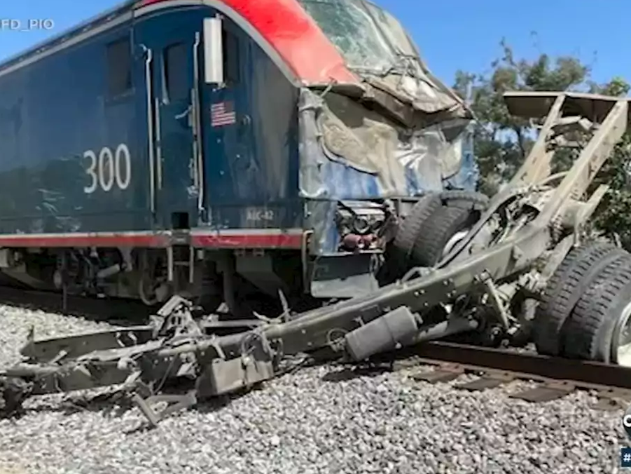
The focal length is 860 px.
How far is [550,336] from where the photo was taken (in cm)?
541

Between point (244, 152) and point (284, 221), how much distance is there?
81 centimetres

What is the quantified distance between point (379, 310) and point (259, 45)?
2.70 m

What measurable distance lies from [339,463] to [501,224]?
2.59 m

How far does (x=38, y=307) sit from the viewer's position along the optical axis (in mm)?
10891

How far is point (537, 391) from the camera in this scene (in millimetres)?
4969

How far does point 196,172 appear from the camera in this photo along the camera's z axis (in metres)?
7.79

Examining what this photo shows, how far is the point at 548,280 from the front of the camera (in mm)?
5577

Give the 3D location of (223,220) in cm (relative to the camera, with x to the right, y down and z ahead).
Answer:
(-81, -14, 757)

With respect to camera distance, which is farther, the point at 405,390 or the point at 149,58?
the point at 149,58

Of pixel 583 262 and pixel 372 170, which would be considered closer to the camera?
pixel 583 262

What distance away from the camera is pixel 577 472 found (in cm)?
370

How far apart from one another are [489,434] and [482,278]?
1432 mm

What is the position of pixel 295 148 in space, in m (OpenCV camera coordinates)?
(-0.16, -0.70, 6.81)

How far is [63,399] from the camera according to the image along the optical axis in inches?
235

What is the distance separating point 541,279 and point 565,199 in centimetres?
66

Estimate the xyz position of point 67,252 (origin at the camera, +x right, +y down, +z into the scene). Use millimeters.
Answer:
(-2954, 188, 10425)

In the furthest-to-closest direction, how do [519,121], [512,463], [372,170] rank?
[519,121]
[372,170]
[512,463]

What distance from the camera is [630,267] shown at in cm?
543

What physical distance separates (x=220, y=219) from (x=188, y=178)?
0.60m

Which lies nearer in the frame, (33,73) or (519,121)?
(33,73)

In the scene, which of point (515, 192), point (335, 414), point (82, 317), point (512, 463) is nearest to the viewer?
point (512, 463)

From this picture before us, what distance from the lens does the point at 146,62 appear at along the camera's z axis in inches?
328
